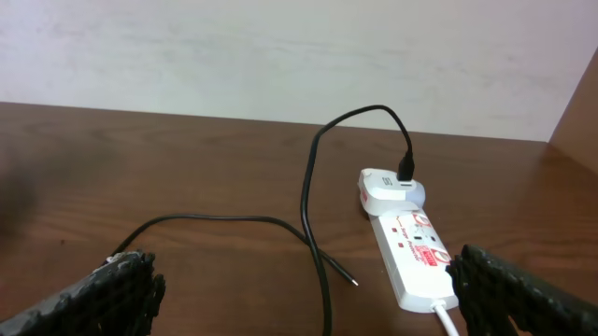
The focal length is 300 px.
**Question:** What's the front-to-back distance from the crisp socket at <410, 247> to the point at <559, 124>, relative to the camera in millimeters? Answer in a sentence.
**Answer:** That's about 314 millimeters.

**Question:** the depth at the point at <57, 119> in millimeters? Answer in a sentence.
**Answer:** That's 532 millimeters.

**Question:** What depth would a depth sensor at the camera report for the point at <311, 77> in millimeters? Tell me briefly.
**Answer:** 560 millimeters, roughly.

**Question:** From where this photo was taken, how far away is the point at <249, 136> in millimeters? Answer in a sentence.
**Answer:** The camera is 533 millimeters from the point at <249, 136>.

**Question:** Looking at this photo, what's the depth of the point at <162, 307> in millimeters? Tell me briefly.
**Answer:** Roughly 252 millimeters.

